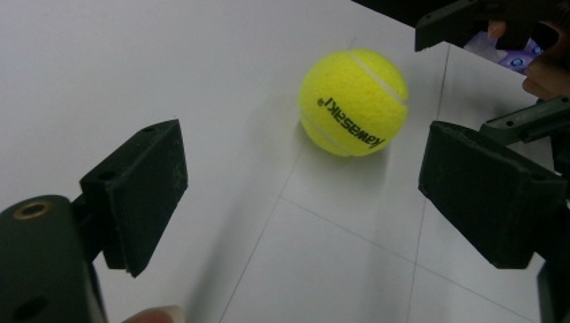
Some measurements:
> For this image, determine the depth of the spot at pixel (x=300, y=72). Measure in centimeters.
Approximately 24.1 cm.
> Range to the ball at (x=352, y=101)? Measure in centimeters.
Approximately 15.5 cm.
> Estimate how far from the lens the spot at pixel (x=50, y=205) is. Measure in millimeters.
Looks like 65 mm.
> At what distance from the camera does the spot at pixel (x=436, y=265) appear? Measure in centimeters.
It's 17.9 cm away.
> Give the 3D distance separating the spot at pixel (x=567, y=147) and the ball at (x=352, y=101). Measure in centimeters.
Just about 22.4 cm.
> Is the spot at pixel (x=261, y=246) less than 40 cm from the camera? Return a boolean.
True
